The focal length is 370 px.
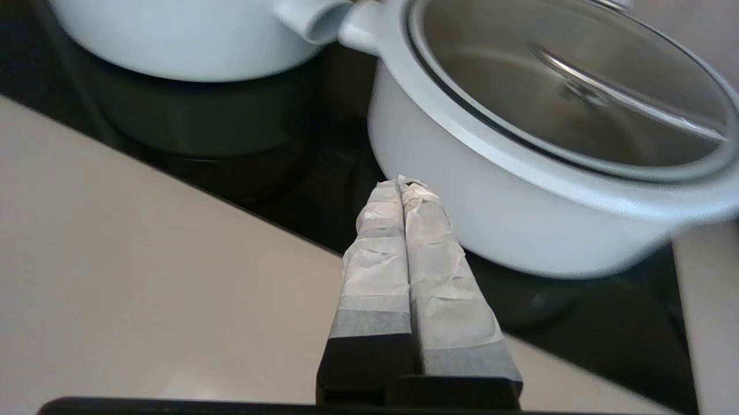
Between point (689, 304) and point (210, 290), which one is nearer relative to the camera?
point (210, 290)

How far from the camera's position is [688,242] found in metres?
0.369

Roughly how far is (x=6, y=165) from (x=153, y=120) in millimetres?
116

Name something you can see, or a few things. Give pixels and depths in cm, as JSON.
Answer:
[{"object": "counter", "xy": [145, 276], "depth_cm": 26.8}]

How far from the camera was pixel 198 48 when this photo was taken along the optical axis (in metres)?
0.357

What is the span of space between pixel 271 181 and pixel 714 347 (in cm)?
39.9

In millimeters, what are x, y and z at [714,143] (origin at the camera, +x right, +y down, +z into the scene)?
(264, -51, 283)

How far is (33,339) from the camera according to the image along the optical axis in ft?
0.763

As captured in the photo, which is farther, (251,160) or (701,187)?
(251,160)

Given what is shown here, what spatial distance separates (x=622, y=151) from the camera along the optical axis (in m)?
0.363

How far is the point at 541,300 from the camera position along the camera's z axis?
0.303 metres

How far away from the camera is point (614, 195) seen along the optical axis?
0.221 metres

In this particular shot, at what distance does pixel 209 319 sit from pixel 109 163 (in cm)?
17.5

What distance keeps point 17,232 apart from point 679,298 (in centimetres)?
53.9

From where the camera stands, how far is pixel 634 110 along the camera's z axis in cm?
38.3

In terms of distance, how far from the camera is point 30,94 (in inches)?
13.83

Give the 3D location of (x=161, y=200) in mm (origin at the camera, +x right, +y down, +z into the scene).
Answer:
(-175, -7, 307)

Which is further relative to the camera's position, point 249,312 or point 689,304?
point 689,304
